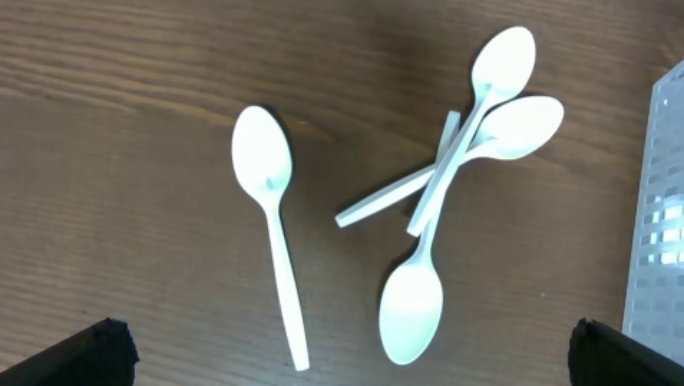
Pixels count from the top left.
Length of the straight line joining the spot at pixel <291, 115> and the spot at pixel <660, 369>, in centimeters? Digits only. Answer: 27.4
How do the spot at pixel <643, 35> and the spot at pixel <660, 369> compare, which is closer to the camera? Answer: spot at pixel <660, 369>
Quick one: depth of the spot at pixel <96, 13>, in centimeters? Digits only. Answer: 33.7
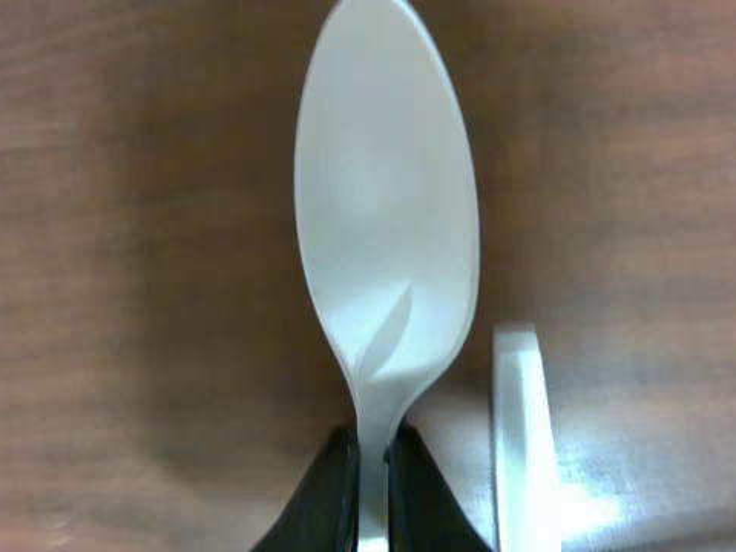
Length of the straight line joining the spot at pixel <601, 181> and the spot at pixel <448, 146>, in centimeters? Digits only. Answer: 2.8
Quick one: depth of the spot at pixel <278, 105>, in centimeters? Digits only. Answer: 8.8
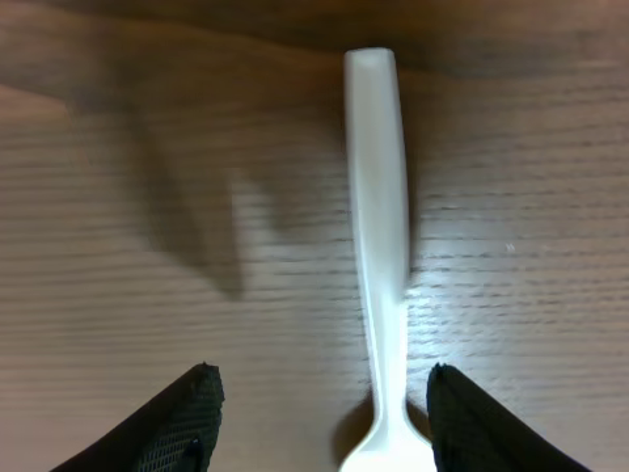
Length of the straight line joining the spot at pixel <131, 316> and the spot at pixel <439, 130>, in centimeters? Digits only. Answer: 9.0
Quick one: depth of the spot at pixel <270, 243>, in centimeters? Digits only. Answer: 10.1
